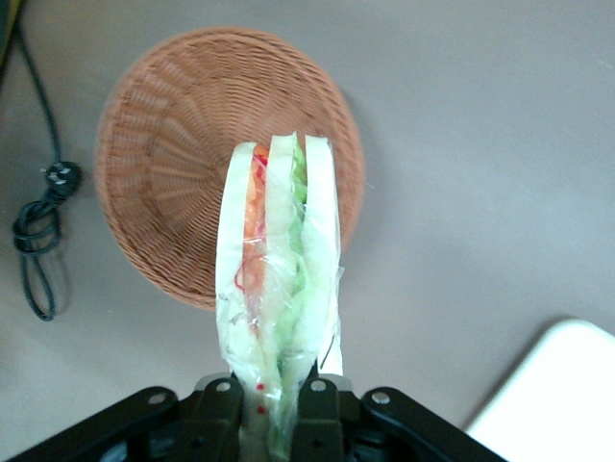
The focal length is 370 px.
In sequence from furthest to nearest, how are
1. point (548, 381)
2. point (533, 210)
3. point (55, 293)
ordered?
point (55, 293), point (548, 381), point (533, 210)

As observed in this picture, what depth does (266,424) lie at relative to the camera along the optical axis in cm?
11.0

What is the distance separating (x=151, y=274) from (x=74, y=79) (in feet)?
0.853

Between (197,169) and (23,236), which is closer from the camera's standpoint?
(197,169)

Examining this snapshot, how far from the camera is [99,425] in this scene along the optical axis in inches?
3.80

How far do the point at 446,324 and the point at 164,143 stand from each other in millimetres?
389

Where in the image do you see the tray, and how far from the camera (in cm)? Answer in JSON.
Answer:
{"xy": [553, 398], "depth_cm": 42.0}

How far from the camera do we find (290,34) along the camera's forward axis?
39.9 cm

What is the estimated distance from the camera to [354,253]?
43.2 cm

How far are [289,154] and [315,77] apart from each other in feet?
0.731

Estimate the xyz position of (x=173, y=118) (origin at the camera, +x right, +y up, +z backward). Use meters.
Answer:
(-0.157, 0.135, -0.427)

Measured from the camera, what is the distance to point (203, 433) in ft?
0.288

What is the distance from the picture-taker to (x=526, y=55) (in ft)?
1.201

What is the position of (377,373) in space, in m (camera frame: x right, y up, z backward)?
(0.082, -0.169, -0.455)

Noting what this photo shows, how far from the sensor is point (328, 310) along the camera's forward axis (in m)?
0.128

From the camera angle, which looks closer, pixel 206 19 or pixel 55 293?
pixel 206 19

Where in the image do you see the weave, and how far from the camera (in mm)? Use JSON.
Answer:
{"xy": [174, 144], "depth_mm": 434}

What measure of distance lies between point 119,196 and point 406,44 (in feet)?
1.162

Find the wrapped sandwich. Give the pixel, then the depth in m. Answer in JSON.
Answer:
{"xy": [277, 290], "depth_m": 0.124}

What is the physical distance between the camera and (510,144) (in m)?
0.383
